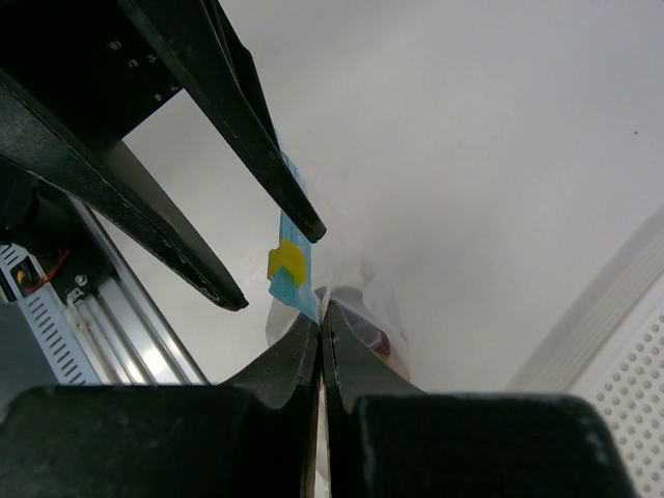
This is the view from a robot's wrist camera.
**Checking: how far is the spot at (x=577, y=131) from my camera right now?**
About 0.454 m.

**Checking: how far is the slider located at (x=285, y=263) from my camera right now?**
About 0.118 m.

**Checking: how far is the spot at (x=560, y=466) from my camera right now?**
About 0.030 m.

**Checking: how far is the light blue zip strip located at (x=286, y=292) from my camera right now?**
About 0.115 m.

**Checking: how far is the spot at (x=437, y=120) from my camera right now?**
About 0.487 m.

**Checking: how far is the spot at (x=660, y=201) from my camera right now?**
About 0.412 m.

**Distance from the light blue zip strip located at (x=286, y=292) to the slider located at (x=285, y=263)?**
Best guess: 0.009 m.

